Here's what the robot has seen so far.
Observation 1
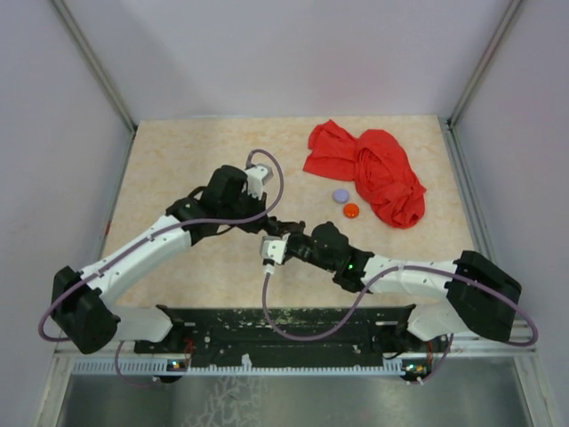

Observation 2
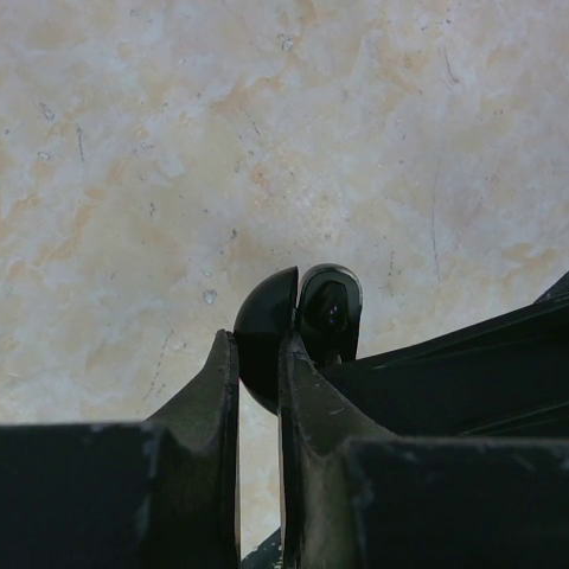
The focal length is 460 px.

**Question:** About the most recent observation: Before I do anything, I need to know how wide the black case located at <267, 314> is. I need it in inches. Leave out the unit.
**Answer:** 0.6

